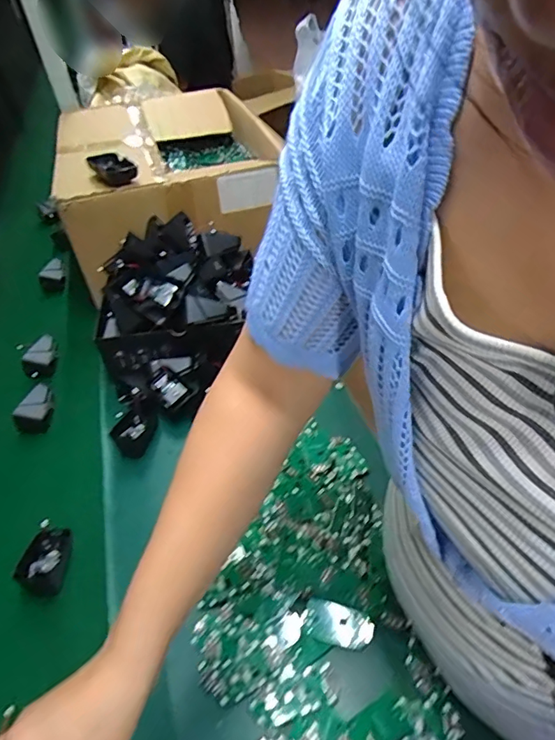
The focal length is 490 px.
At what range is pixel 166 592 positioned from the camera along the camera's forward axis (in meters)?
0.313

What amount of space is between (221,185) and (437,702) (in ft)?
2.395

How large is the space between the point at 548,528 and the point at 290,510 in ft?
1.189

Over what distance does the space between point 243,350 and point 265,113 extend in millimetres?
2288

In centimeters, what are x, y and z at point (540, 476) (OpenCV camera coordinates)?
(10.4, 4.2, 19.5)

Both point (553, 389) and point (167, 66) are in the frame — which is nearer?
point (553, 389)

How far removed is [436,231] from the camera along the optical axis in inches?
8.09

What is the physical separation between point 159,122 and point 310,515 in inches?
34.99

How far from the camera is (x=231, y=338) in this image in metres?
0.724

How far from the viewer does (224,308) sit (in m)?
0.710

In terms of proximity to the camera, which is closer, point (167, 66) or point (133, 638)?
point (133, 638)

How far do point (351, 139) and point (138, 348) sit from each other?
55.7 centimetres

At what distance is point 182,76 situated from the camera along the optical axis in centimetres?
177.0

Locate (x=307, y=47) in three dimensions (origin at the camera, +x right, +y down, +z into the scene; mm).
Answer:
(125, -1335, 2041)

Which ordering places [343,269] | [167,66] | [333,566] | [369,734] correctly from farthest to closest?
[167,66]
[333,566]
[369,734]
[343,269]

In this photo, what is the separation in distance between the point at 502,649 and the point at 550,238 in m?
0.270

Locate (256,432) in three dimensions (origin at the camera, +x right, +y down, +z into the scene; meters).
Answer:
(-0.015, 0.044, 0.346)

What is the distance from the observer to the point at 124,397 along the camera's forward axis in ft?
2.356

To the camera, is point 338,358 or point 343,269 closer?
point 343,269

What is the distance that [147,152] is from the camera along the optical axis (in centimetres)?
93.0

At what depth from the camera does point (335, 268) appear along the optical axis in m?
0.266

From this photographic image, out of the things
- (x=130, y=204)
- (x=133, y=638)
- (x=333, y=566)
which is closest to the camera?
(x=133, y=638)

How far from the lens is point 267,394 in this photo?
0.346 metres
